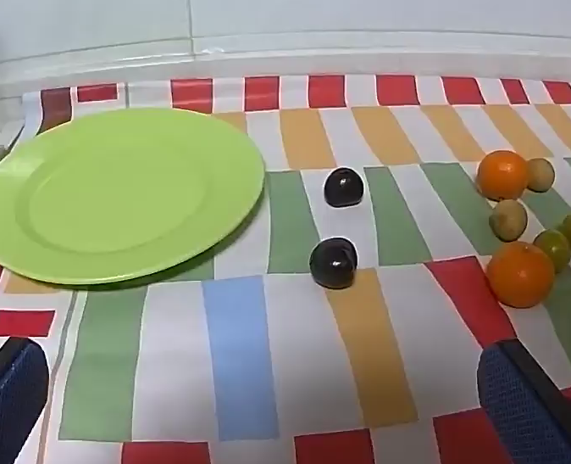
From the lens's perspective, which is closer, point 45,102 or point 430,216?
point 430,216

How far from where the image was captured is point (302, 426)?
237 millimetres

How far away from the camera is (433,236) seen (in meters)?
0.347

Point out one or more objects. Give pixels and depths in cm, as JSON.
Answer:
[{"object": "bare green plate", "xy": [117, 204], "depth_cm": 36.7}]

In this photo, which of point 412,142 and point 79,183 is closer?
point 79,183

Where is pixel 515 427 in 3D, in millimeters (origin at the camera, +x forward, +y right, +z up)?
(91, 45, -39)

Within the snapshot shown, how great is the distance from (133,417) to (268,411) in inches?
2.61

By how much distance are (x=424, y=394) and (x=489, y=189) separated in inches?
7.24

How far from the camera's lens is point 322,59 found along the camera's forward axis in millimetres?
504

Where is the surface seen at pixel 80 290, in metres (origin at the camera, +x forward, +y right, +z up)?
(0.303, -0.126, -0.038)

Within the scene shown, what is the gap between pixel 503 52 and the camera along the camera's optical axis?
0.524m

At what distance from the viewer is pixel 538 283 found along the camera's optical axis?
279 millimetres

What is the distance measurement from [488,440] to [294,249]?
0.170 meters

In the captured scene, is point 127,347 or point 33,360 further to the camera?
point 127,347

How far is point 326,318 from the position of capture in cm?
29.0

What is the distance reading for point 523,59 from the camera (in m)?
0.527

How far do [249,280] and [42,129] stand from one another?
0.300 meters

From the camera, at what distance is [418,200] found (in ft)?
1.239
